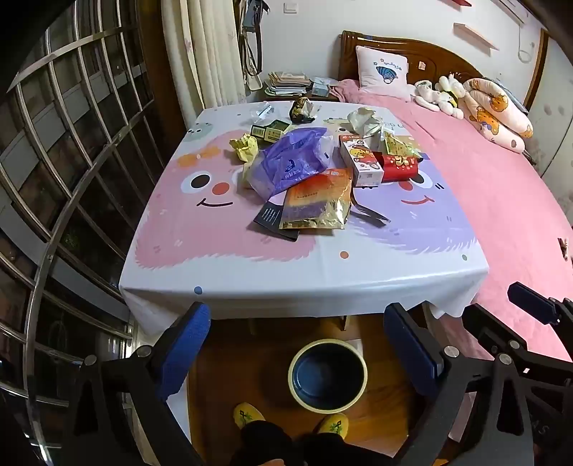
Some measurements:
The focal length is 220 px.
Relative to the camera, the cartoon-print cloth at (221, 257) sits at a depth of 28 cm.
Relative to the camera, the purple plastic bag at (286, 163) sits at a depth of 33 cm.
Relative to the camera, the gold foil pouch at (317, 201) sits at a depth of 32 cm.
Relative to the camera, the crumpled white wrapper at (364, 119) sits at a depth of 47 cm.
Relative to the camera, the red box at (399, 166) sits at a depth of 36 cm.
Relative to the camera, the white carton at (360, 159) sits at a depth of 36 cm.
